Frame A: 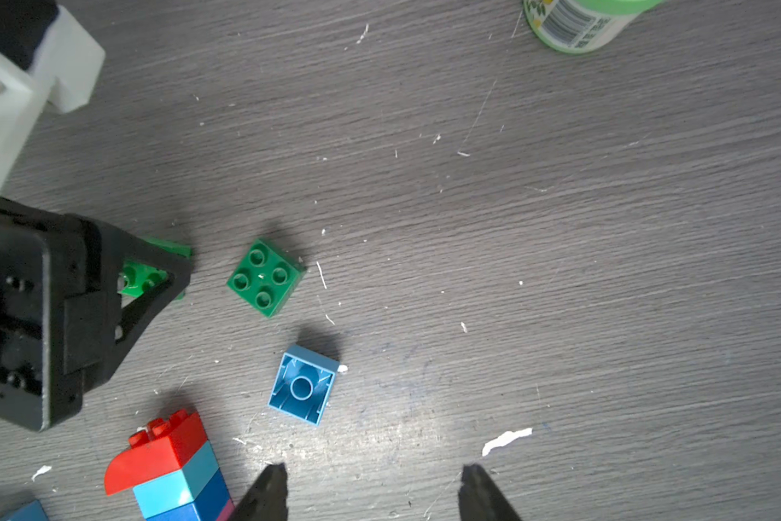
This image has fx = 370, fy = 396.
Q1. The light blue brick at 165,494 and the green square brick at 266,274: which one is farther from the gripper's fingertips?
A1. light blue brick

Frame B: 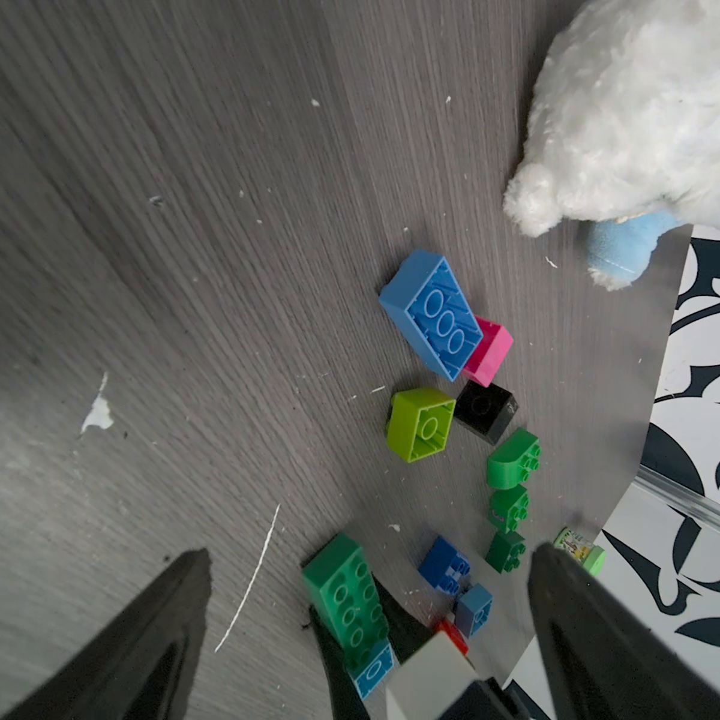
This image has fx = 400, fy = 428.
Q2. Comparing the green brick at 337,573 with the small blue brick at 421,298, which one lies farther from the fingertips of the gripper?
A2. green brick

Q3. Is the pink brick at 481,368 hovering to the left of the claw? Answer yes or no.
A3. No

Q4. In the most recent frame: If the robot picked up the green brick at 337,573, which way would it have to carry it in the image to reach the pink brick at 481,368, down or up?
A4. up

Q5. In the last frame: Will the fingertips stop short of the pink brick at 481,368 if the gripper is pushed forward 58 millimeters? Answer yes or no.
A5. Yes

